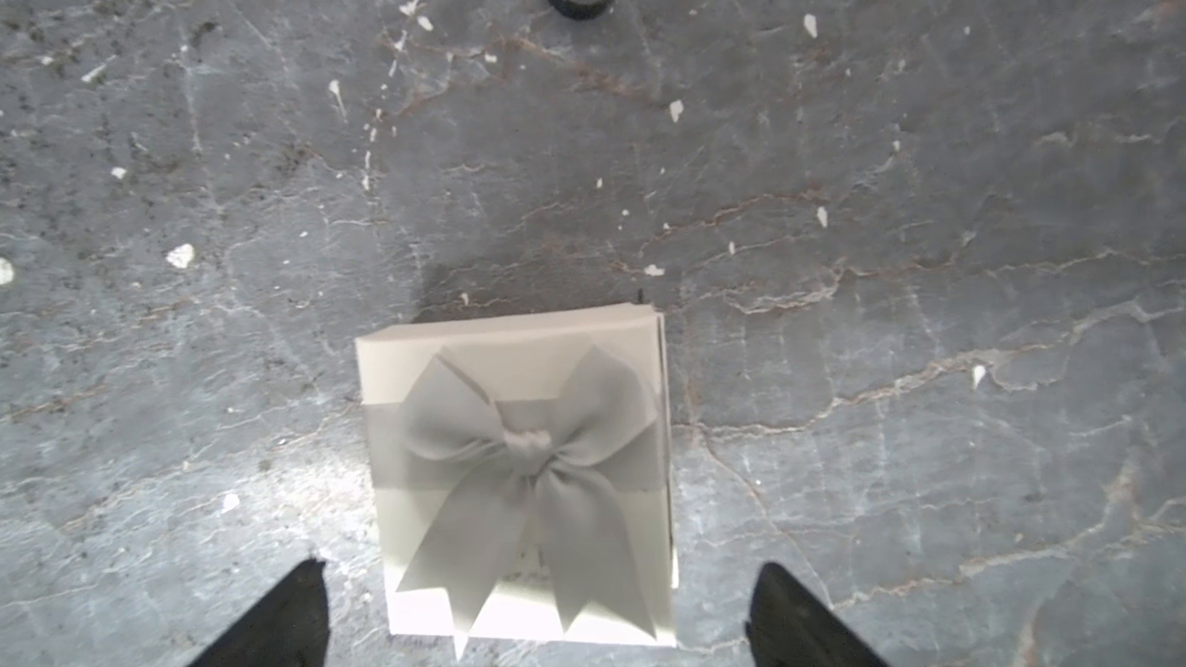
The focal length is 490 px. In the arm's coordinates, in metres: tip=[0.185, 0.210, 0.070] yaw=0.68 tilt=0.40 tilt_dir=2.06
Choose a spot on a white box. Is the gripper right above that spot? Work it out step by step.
White box: at (518, 471)
Spot straight below the gripper: (547, 545)
Error right in the picture ≈ -0.006 m
Error up in the picture ≈ 0.014 m
Picture right, in the arm's axes = (cos(yaw), sin(yaw)) = (cos(0.68), sin(0.68)) = (0.778, 0.629)
Picture up, in the arm's axes = (-sin(yaw), cos(yaw)) = (-0.629, 0.778)
Move = error right * picture right + error up * picture up = -0.006 * (0.778, 0.629) + 0.014 * (-0.629, 0.778) = (-0.013, 0.007) m
Target = tip + move = (0.185, 0.210) + (-0.013, 0.007) = (0.172, 0.217) m
Length of the move = sqrt((-0.013)^2 + 0.007^2) = 0.015 m
Lined up (within 0.02 m)? 0.015 < 0.02, so yes
